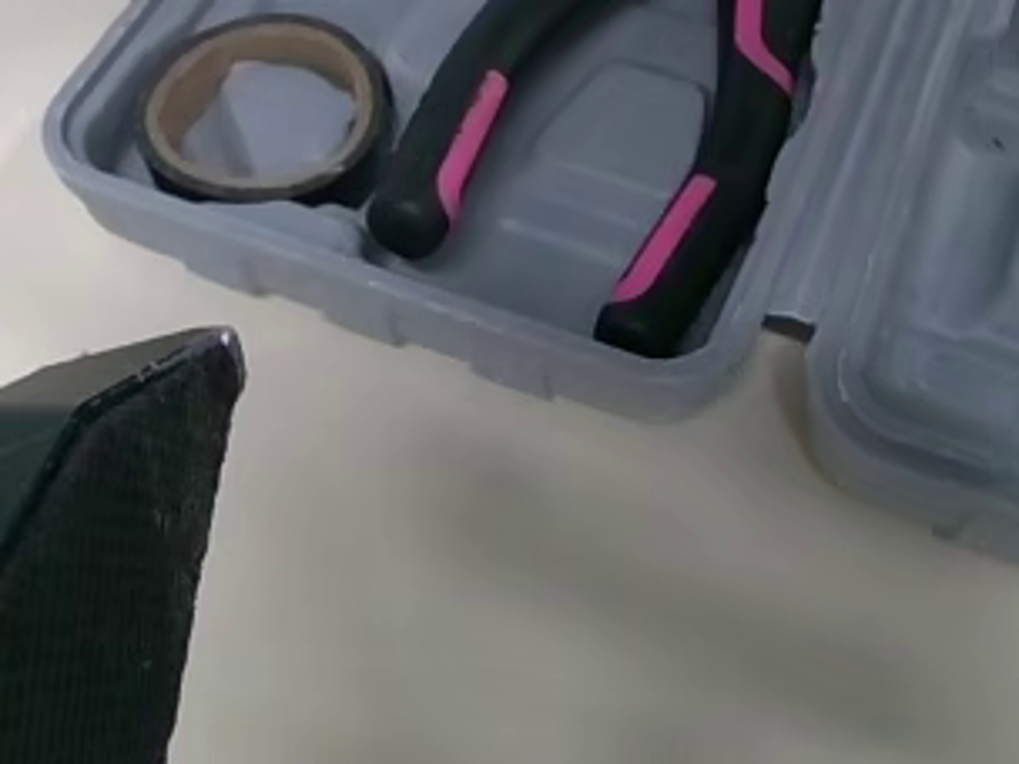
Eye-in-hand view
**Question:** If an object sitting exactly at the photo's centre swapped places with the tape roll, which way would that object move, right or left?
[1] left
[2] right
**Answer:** [1] left

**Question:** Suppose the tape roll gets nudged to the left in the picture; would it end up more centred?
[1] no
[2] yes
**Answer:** [1] no

